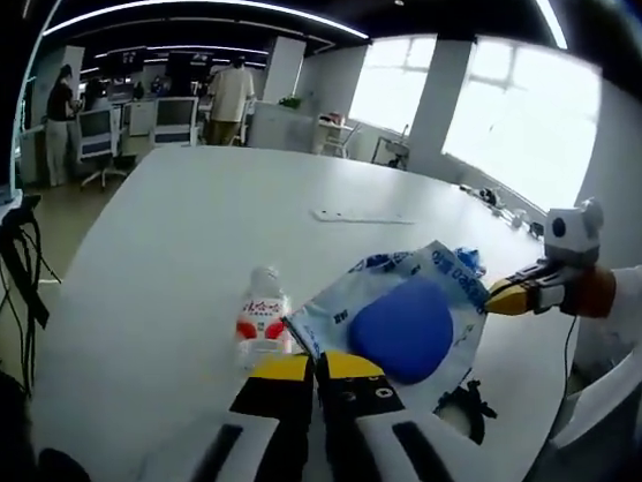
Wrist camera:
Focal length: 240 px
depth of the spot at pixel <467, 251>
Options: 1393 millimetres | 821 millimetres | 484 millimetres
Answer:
484 millimetres
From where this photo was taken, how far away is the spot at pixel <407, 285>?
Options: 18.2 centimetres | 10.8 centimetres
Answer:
18.2 centimetres
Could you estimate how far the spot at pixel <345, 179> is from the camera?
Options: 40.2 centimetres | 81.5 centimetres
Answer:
81.5 centimetres
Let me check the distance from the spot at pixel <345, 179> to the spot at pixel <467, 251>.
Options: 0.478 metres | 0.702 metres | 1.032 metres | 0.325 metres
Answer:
0.478 metres
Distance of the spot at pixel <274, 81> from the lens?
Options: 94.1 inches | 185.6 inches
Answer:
185.6 inches
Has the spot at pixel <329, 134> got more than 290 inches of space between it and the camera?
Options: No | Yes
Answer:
No
